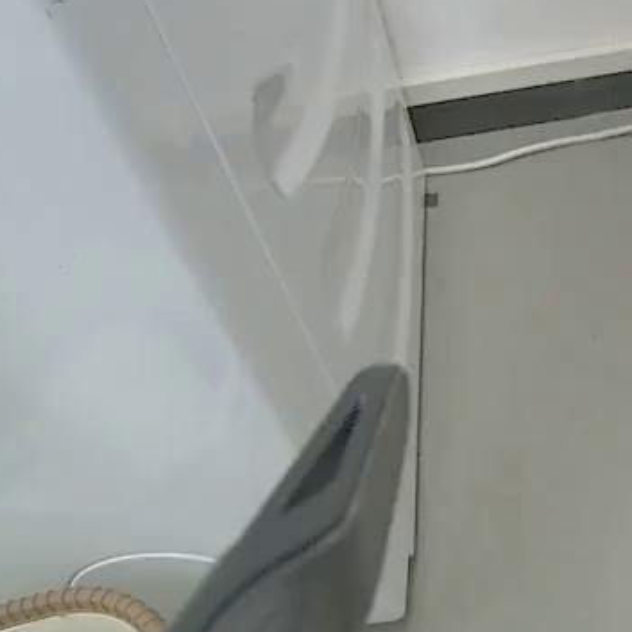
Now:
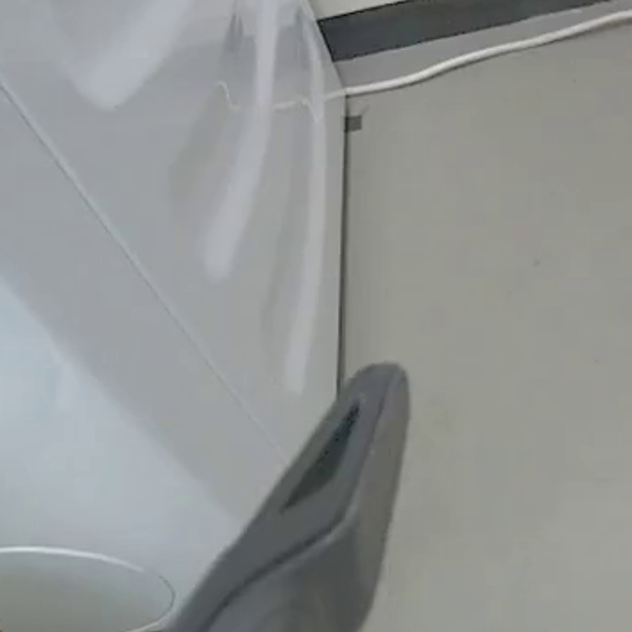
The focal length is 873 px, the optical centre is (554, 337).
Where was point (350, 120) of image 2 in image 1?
[429, 197]
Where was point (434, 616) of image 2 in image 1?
out of view
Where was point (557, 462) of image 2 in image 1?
[609, 512]
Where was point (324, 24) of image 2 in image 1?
[413, 111]
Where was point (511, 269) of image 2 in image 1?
[570, 338]
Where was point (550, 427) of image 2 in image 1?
[603, 480]
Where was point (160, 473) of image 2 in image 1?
hidden
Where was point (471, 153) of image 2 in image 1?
[537, 232]
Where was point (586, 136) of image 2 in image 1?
out of view
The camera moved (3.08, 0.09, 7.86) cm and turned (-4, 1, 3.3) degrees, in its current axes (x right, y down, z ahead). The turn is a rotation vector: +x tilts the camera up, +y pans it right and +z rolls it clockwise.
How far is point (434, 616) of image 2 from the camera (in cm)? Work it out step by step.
Same point in image 1: out of view, so can't triangulate
Estimated depth ~ 47.0 cm
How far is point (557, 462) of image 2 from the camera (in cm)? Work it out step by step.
Same point in image 1: (609, 512)
Lens distortion: small
With the camera's turn undone = (609, 512) rotated by (4, -1, -3.3) degrees = (601, 446)
Shift in x = 601 - 557 = 44 px
Pixels from centre = 601 - 554 = 47 px
Depth = (focal length * move right - pixels from centre * move ahead) / shift = (873 * 3.08 - 47 * 7.86) / 44 = (2688.84 - 369.42) / 44 = 2319.42 / 44 = 52.7 cm
